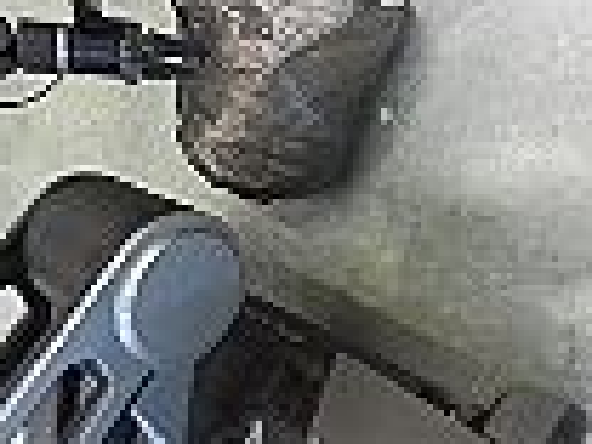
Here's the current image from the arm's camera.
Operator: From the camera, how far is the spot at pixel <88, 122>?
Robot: About 124.5 cm.
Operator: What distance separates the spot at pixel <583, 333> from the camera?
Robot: About 50.0 cm.
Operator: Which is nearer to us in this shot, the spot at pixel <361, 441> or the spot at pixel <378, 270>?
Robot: The spot at pixel <361, 441>.
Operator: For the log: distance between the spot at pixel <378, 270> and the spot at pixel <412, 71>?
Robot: About 26.0 cm.
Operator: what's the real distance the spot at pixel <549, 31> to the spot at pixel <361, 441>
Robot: About 44.0 cm.
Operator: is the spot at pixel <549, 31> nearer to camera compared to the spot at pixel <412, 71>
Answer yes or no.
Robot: Yes.
